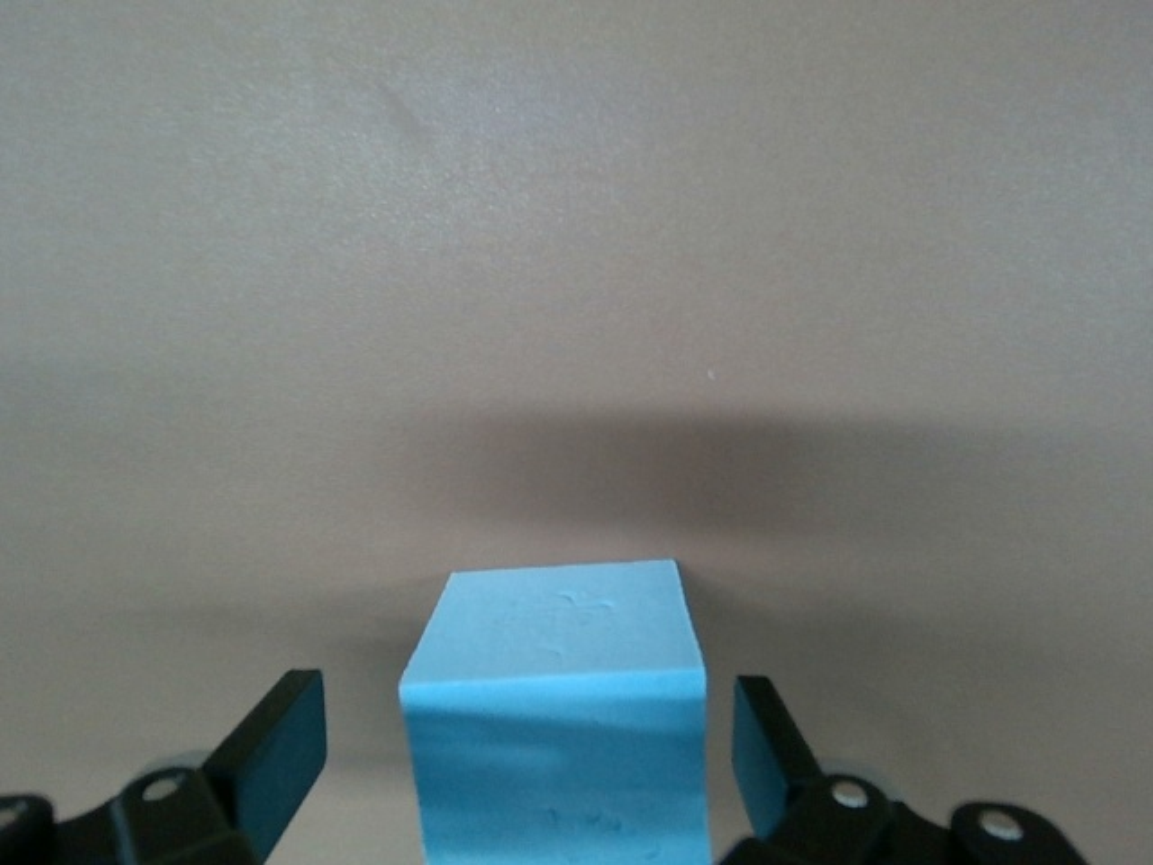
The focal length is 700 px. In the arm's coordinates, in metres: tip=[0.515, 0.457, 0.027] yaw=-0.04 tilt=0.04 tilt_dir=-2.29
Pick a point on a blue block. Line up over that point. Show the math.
Blue block: at (553, 680)
Where the gripper would land: (535, 689)
Gap right in the picture ≈ 0.006 m
Gap up in the picture ≈ 0.019 m
Picture right, in the arm's axes = (cos(yaw), sin(yaw)) = (cos(-0.04), sin(-0.04)) = (0.999, -0.040)
Picture up, in the arm's axes = (-sin(yaw), cos(yaw)) = (0.040, 0.999)
Move = gap right * picture right + gap up * picture up = 0.006 * (0.999, -0.040) + 0.019 * (0.040, 0.999) = (0.007, 0.019) m
Target = tip + move = (0.515, 0.457) + (0.007, 0.019) = (0.522, 0.476) m
Distance to move = sqrt(0.007^2 + 0.019^2) = 0.02025 m
Already lined up (within 0.02 m)? 0.02025 >= 0.02, so no
